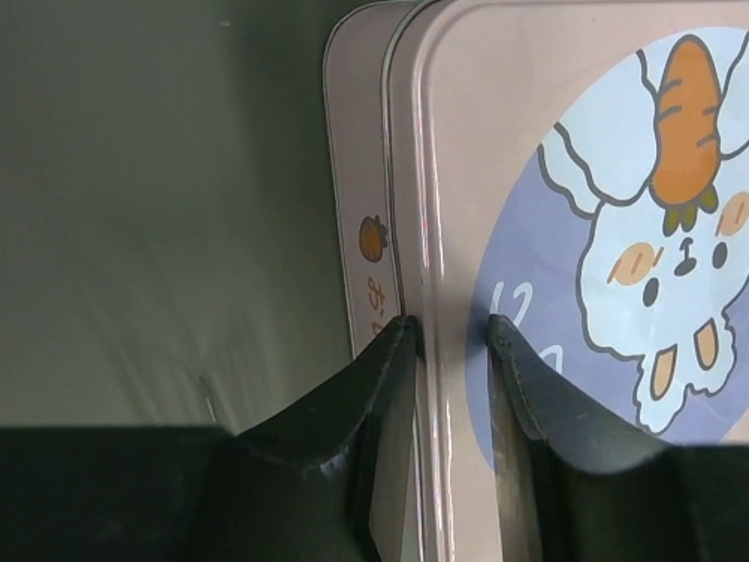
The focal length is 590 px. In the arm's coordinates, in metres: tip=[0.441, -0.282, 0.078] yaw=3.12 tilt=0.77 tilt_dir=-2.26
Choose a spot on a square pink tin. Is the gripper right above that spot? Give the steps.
Square pink tin: at (607, 168)
Where the gripper would land: (450, 330)
Error right in the picture ≈ 0.044 m
Error up in the picture ≈ 0.038 m
Picture right, in the arm's axes = (cos(yaw), sin(yaw)) = (cos(3.12), sin(3.12)) = (-1.000, 0.022)
Picture up, in the arm's axes = (-sin(yaw), cos(yaw)) = (-0.022, -1.000)
Move = error right × picture right + error up × picture up = 0.044 × (-1.000, 0.022) + 0.038 × (-0.022, -1.000) = (-0.045, -0.037) m
New position = tip + move = (0.441, -0.282) + (-0.045, -0.037) = (0.396, -0.319) m
Length of the move = √((-0.045)² + (-0.037)²) = 0.058 m
Lined up (within 0.02 m)? 0.058 ≥ 0.02, so no
